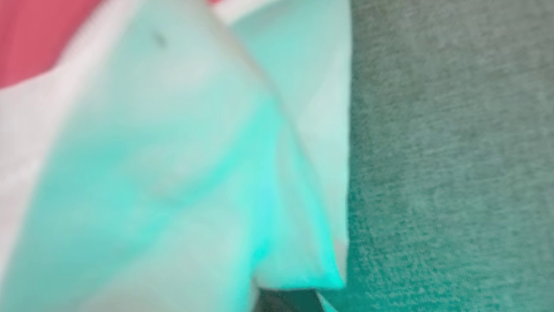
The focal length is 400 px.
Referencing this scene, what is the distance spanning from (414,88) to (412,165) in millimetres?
18

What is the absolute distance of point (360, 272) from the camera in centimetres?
9.3

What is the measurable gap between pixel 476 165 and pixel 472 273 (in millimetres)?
25

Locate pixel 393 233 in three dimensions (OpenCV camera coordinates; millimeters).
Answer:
(27, 18, 93)

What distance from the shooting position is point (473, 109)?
9.5cm

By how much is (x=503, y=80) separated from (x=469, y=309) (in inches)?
2.07

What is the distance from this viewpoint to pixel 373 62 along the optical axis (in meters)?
0.10

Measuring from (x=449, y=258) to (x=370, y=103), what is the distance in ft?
0.13

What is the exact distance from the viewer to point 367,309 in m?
0.09

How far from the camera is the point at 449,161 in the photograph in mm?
94

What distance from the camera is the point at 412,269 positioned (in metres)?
0.09

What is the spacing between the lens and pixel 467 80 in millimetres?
96

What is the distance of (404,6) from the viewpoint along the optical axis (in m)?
0.10

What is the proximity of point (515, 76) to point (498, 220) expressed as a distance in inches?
1.29

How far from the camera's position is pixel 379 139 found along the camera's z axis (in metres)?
0.10

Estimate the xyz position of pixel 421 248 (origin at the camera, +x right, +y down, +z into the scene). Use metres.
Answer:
(0.033, 0.021, 0.092)

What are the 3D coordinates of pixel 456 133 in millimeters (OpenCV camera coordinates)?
(41, -5, 94)

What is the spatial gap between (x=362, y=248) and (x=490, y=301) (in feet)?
0.10
